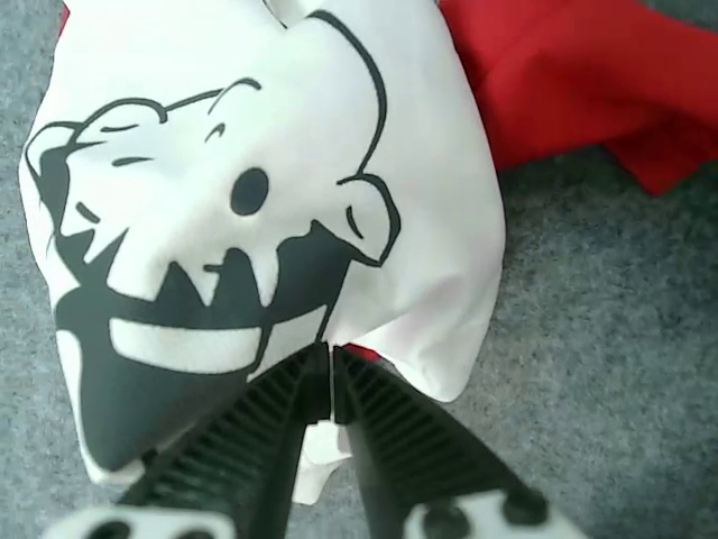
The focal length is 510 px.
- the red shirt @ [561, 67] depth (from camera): 149 millimeters
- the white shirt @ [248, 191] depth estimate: 114 millimeters
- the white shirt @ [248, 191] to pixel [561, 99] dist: 102 millimeters
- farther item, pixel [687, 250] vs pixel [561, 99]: pixel [687, 250]
